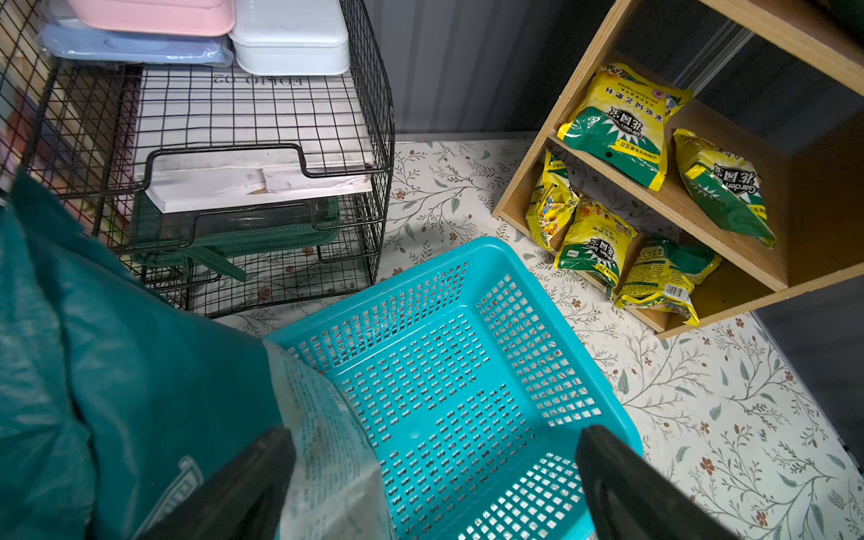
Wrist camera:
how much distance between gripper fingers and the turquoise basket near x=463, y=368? 30.4 cm.
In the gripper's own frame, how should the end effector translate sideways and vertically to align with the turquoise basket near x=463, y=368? Right 4.2 cm; down 19.3 cm.
